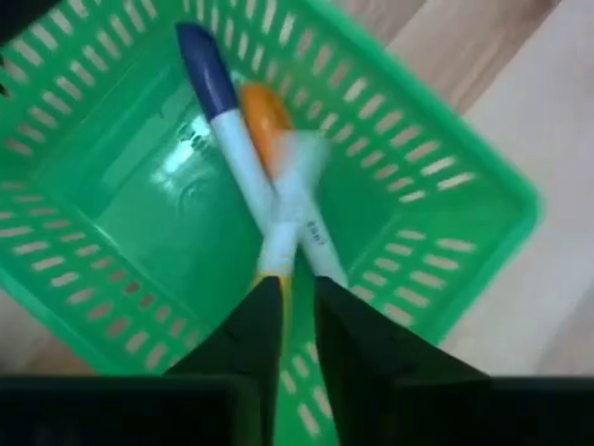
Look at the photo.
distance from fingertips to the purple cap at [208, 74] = 84 mm.
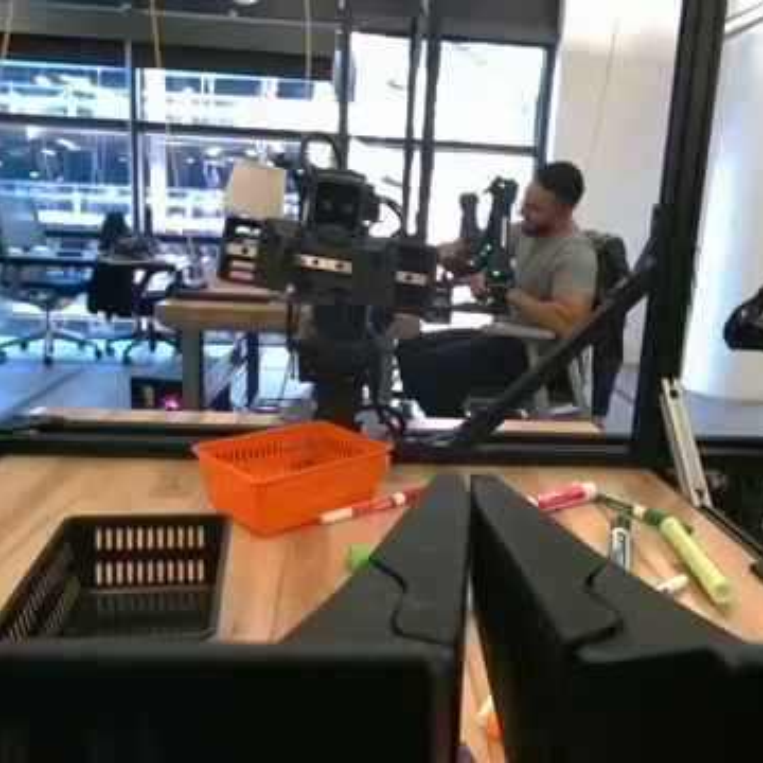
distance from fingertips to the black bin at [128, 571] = 437 mm.
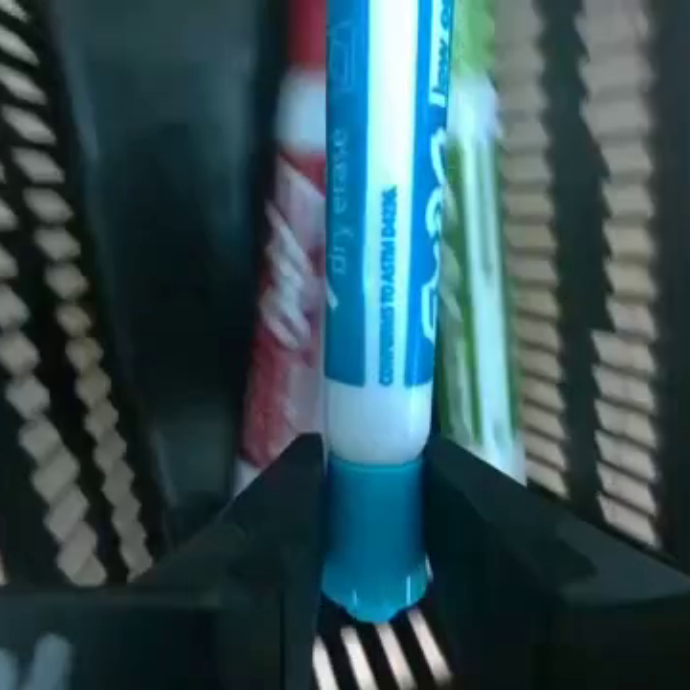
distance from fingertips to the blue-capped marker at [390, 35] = 66 mm.
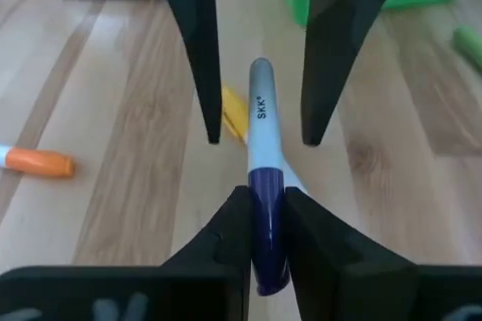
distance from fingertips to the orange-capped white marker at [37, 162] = 131 mm.
